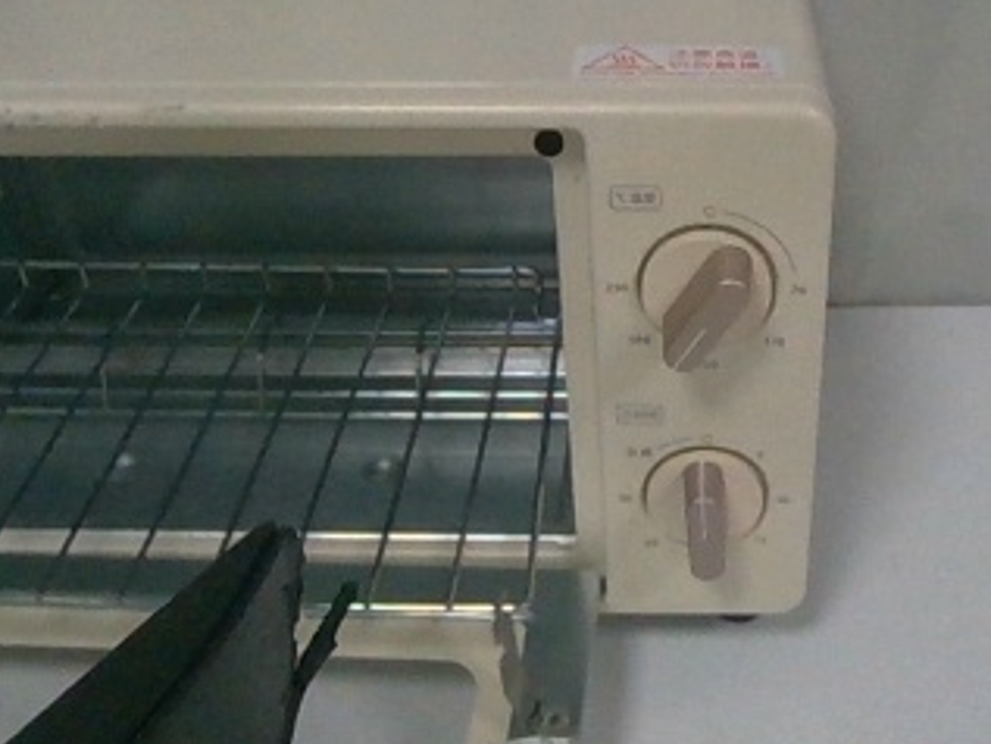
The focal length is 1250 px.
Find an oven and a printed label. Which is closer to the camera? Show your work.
Oven: at (107, 236), depth ≈ 53.2 cm
Printed label: at (601, 64), depth ≈ 33.0 cm
Compare the depths: 33.0 < 53.2
Answer: printed label
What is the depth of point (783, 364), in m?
0.345
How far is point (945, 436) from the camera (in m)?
0.520
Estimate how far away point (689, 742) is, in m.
0.389
